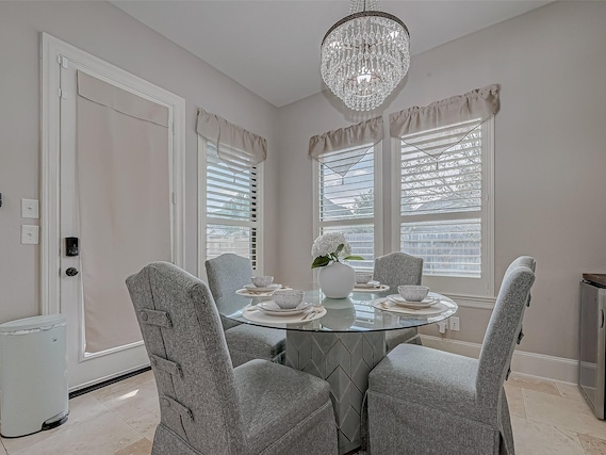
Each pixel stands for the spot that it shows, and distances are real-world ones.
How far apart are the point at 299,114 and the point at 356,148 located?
38.5 inches

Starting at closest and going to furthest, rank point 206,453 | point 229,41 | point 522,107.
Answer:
point 206,453, point 522,107, point 229,41

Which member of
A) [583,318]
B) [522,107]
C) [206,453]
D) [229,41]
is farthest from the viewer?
[229,41]

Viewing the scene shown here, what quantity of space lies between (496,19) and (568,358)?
8.98 ft

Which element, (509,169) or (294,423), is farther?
(509,169)

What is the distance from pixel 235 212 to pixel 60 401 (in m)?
2.11

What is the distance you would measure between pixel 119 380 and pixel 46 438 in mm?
679

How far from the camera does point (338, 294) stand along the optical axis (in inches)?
66.1

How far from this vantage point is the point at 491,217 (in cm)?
248

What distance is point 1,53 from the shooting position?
1900mm

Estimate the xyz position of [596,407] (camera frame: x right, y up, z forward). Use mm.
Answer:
(1761, -1077, 1735)

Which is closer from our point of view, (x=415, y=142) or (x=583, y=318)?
(x=583, y=318)

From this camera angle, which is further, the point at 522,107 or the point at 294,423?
the point at 522,107

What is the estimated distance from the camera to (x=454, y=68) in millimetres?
2705

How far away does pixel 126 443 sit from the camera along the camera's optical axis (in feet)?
5.39

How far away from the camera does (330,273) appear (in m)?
1.66

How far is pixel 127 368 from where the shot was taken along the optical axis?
2.46 meters

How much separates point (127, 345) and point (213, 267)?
1027 mm

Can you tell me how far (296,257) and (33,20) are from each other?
299cm

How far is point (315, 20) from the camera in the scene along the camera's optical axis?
8.22 ft

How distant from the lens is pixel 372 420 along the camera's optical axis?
4.43ft

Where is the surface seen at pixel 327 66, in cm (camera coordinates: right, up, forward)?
(17, 107, 200)

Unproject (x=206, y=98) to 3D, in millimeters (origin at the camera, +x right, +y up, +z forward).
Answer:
(-990, 1326, 3141)
